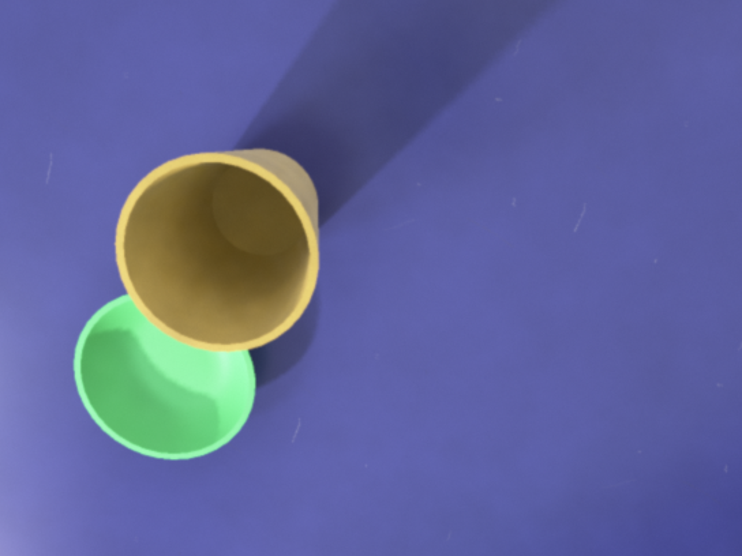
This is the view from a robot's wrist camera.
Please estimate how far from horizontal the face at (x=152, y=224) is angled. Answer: 83°
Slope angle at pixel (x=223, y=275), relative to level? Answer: 83°
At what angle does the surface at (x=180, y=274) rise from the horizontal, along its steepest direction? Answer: 83°
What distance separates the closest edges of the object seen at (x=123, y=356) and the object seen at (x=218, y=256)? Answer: 2.1 centimeters
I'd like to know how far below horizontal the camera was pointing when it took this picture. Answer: 73°
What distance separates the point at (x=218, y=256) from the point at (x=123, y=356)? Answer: 8.4 centimeters
